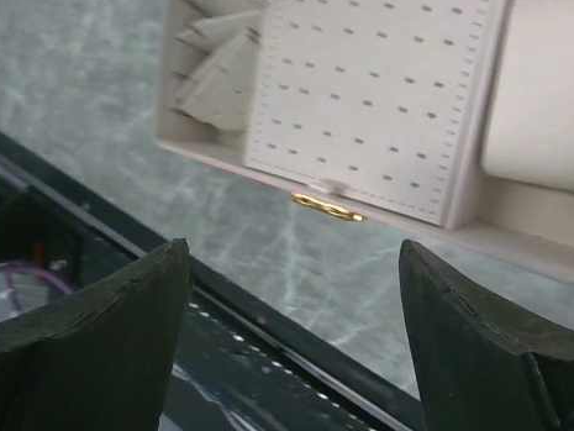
Relative to the camera, the spot at (72, 110) sits at a depth of 18.8 in.
In this image, the depth of the spot at (515, 236) is roughly 7.7 in.
The spot at (151, 210) lies at roughly 16.7 in from the camera.
The estimated depth of the spot at (426, 294) from the camera is 4.4 in.
Of the pair the spot at (533, 179) and the spot at (125, 184), the one farther out is the spot at (125, 184).
Measured from the camera, the spot at (0, 46) is 21.5 in away.
The estimated distance from the spot at (426, 294) to the spot at (533, 179) is 3.6 in.
The Euclidean distance from the spot at (151, 210) to the spot at (125, 184) measures 1.6 in.
